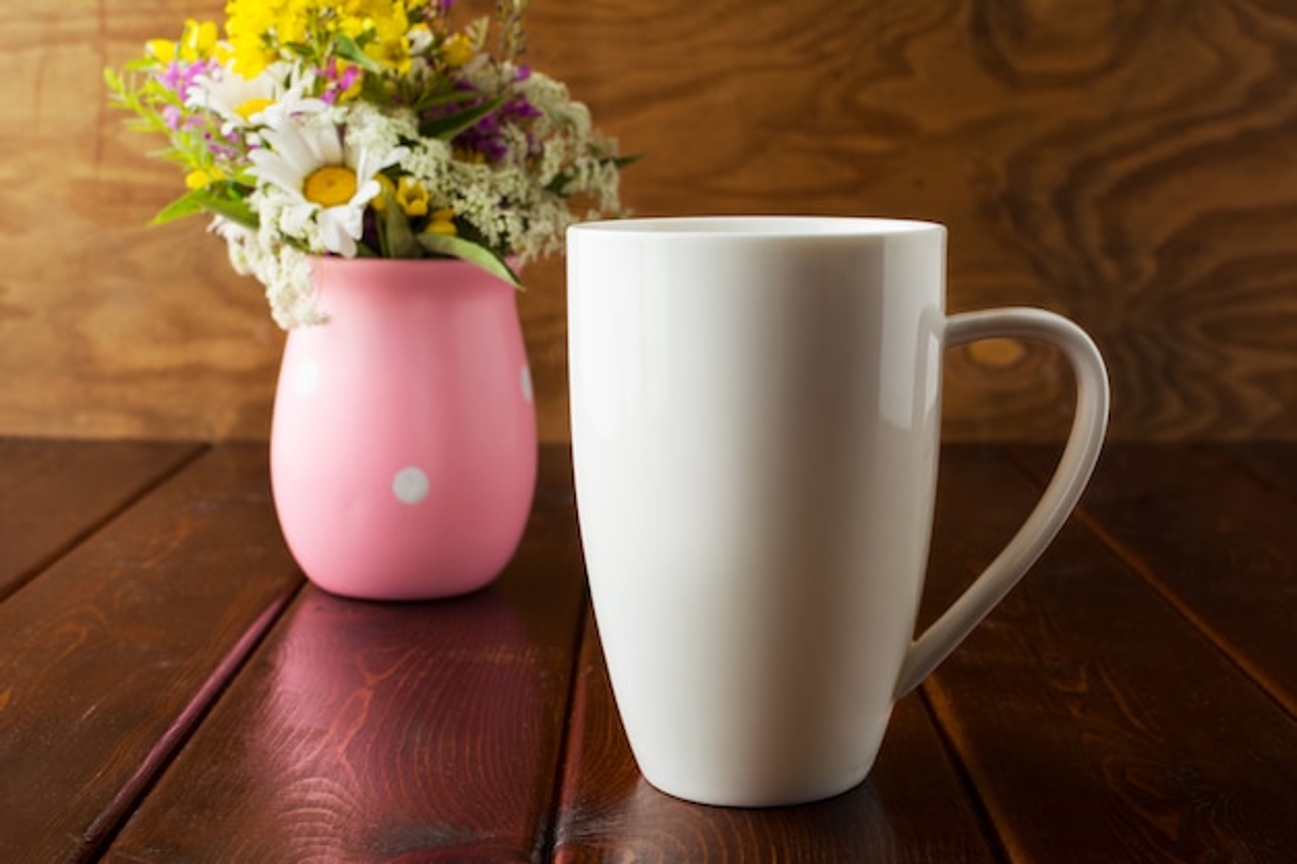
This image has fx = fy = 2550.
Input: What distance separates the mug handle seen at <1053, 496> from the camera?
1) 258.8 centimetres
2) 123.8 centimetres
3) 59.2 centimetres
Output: 3
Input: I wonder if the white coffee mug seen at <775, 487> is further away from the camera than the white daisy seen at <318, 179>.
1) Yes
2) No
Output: 2
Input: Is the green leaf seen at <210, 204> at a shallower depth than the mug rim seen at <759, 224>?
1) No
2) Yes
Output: 1
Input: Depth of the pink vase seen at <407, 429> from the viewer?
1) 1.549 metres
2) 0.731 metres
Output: 2
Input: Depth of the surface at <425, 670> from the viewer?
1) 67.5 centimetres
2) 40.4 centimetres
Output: 1
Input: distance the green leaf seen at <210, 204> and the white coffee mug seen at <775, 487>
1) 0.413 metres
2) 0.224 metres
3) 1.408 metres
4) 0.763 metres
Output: 2
